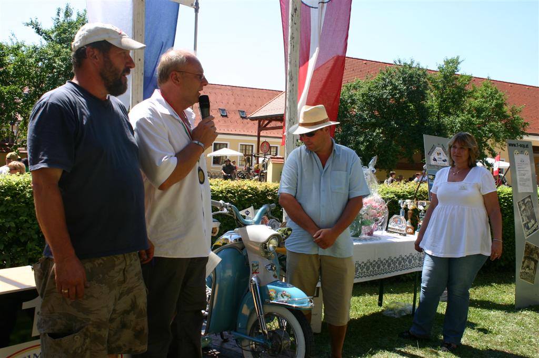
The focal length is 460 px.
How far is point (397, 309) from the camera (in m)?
5.301
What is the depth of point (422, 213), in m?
5.766
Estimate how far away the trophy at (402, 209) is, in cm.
587.9
